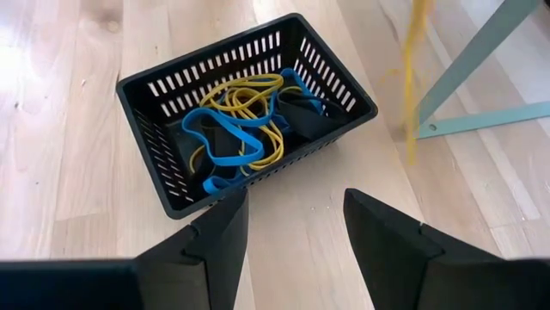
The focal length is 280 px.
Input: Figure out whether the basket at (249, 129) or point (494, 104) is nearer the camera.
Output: The basket at (249, 129).
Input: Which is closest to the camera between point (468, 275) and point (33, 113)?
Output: Point (468, 275).
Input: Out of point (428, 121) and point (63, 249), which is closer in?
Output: Point (63, 249).
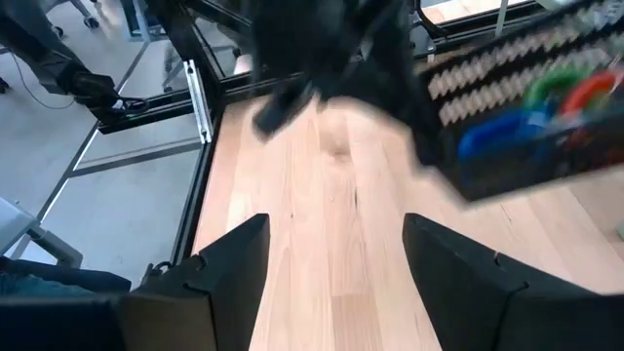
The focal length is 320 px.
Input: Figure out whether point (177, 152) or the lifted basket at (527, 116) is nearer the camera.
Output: The lifted basket at (527, 116).
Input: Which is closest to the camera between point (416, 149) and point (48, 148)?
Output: Point (416, 149).
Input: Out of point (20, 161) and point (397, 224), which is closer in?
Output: Point (397, 224).
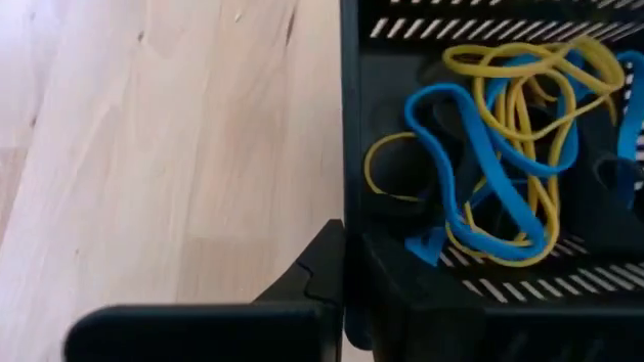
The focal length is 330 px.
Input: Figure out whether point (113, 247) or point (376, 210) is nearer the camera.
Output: Point (376, 210).
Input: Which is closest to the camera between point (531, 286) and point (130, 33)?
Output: Point (531, 286).
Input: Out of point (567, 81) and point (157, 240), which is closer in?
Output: Point (567, 81).
